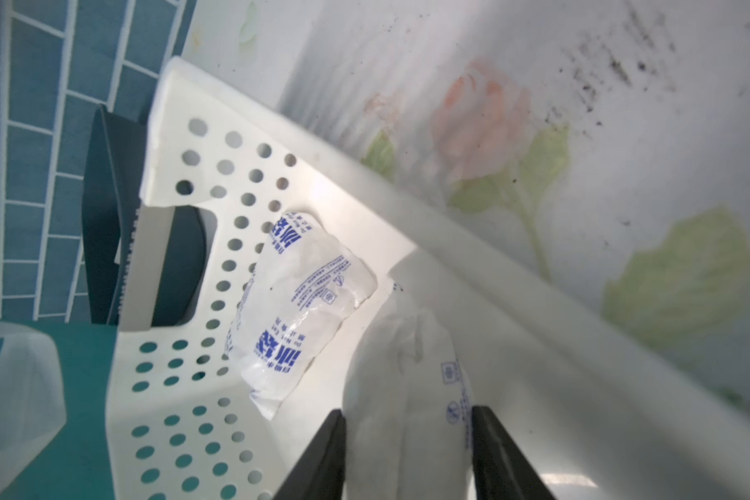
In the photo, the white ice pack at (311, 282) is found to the left of the gripper.
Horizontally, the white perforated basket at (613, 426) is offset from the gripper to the right.
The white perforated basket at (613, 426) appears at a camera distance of 96 mm.
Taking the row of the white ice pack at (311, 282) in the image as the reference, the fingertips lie below it.
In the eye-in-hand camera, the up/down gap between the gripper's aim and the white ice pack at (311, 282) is 9 mm up.
